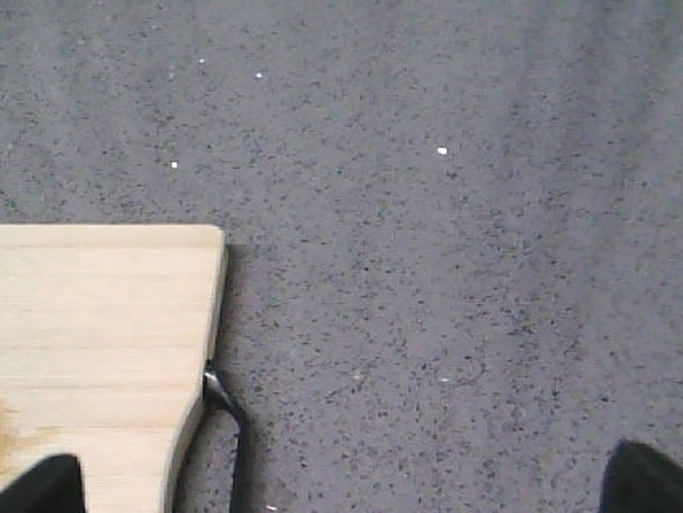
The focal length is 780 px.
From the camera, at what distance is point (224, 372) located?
34.6 cm

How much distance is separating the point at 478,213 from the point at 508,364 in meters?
0.102

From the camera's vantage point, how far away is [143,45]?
0.547 m

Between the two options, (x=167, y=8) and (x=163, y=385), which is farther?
(x=167, y=8)

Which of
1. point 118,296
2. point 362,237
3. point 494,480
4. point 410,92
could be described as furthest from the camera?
point 410,92

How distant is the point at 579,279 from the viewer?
0.385m

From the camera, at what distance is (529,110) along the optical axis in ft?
1.601

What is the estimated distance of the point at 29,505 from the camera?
0.310 feet

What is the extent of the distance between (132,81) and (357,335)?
0.844ft

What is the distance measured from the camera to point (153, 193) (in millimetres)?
435

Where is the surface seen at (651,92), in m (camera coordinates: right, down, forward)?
(0.195, -0.103, 0.500)

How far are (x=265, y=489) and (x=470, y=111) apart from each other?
27.8cm

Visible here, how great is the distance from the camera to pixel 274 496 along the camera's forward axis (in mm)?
303

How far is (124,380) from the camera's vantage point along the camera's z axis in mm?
322

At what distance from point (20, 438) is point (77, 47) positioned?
324 millimetres

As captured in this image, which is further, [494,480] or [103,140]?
[103,140]

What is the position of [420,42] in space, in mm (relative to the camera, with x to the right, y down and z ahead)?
(54, -146, 547)
